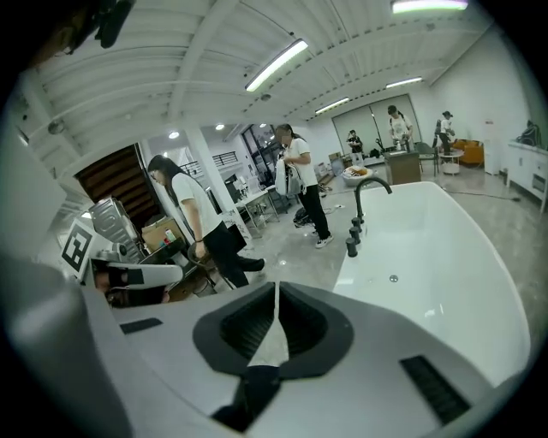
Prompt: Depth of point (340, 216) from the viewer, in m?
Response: approximately 2.085 m

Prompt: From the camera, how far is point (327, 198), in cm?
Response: approximately 315.5 cm

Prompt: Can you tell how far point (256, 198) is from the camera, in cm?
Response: approximately 265.4 cm

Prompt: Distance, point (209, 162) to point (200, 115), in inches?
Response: approximately 44.6 in

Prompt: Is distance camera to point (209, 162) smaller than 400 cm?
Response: yes

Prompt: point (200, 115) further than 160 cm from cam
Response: yes

